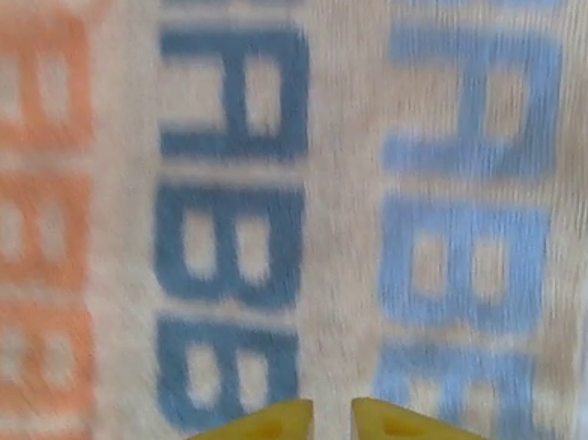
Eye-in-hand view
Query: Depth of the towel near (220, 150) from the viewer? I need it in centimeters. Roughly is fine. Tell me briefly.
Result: Seen from the camera, the towel near (220, 150) lies at a depth of 16 centimeters.
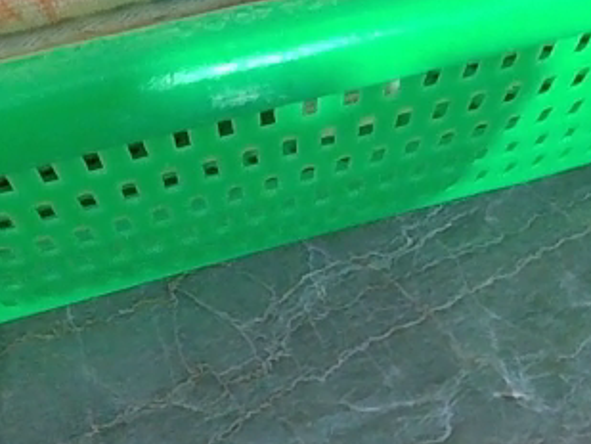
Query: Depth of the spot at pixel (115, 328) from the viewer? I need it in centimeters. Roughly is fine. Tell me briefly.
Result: Seen from the camera, the spot at pixel (115, 328) lies at a depth of 18 centimeters.
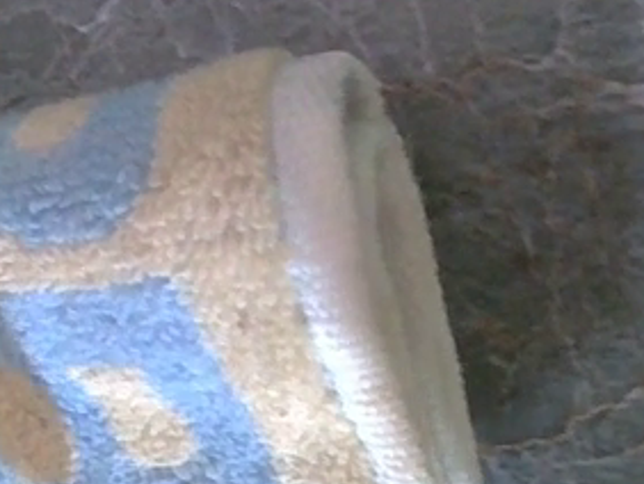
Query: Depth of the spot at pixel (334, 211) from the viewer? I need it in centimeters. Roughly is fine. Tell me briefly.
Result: Seen from the camera, the spot at pixel (334, 211) lies at a depth of 8 centimeters.
